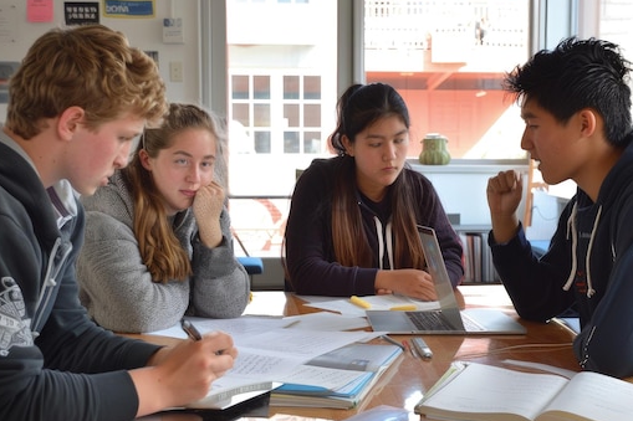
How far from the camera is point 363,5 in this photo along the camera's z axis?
4446 millimetres

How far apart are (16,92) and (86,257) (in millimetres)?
597

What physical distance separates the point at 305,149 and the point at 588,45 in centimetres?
305

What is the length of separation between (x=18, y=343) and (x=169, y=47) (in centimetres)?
358

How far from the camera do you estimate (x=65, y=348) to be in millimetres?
1199

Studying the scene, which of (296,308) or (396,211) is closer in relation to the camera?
(296,308)

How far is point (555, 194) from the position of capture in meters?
4.30

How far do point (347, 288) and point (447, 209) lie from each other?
8.69 ft

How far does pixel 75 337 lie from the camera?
1.21m

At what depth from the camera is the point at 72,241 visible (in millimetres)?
1187

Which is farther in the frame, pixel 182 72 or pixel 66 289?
pixel 182 72

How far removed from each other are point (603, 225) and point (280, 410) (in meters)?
0.78

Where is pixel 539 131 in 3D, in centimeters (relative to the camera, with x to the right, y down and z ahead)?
(47, -17, 165)

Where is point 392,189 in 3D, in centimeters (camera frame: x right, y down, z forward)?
(22, -6, 225)

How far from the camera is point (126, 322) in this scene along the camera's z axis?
1.52m

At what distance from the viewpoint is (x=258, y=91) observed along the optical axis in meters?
4.54

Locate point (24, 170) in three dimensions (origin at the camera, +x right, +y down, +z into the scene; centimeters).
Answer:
(-35, -5, 96)

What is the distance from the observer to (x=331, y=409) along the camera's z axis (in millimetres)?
1053

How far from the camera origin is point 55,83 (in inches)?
41.0

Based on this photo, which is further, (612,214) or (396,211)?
(396,211)

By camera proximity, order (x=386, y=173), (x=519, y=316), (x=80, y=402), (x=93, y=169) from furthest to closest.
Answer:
1. (x=386, y=173)
2. (x=519, y=316)
3. (x=93, y=169)
4. (x=80, y=402)

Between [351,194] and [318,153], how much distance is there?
2.40 m

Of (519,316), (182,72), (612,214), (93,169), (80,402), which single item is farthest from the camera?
(182,72)
